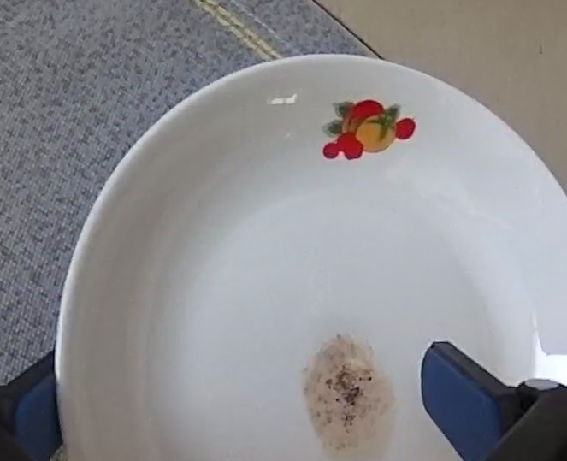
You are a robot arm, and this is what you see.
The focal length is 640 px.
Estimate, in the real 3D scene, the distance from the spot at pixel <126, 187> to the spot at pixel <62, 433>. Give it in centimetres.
Approximately 5.5 cm.
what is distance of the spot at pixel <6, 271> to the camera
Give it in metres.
Maybe 0.155 m.
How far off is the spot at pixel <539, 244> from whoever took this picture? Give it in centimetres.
I'd say 20.0 cm.
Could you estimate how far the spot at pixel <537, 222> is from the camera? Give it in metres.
I'd say 0.200 m.
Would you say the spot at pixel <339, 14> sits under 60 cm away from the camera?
yes
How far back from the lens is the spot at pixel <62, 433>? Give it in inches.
Depth: 4.7 in.
